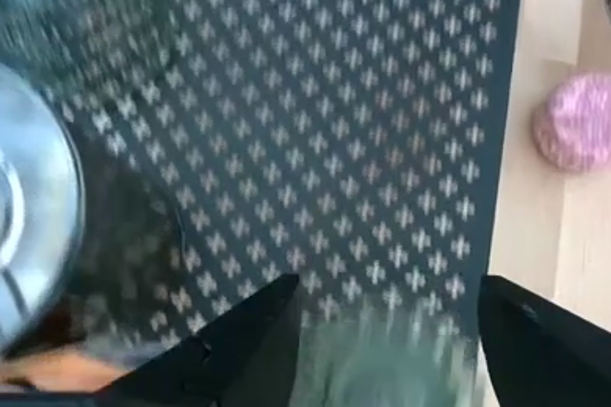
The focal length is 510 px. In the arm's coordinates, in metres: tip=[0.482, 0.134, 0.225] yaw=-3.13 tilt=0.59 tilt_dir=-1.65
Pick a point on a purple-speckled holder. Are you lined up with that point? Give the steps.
Purple-speckled holder: at (585, 126)
Going straight down, the gripper lands at: (355, 312)
Gap right in the picture ≈ 0.155 m
Gap up in the picture ≈ 0.119 m
Picture right, in the arm's axes = (cos(yaw), sin(yaw)) = (cos(-3.13), sin(-3.13)) = (-1.000, -0.012)
Picture up, in the arm's axes = (-sin(yaw), cos(yaw)) = (0.012, -1.000)
Move = gap right * picture right + gap up * picture up = 0.155 * (-1.000, -0.012) + 0.119 * (0.012, -1.000) = (-0.154, -0.121) m
Target = tip + move = (0.482, 0.134) + (-0.154, -0.121) = (0.328, 0.013) m
Distance to move = sqrt((-0.154)^2 + (-0.121)^2) = 0.196 m
Lined up (within 0.02 m)? 0.196 >= 0.02, so no
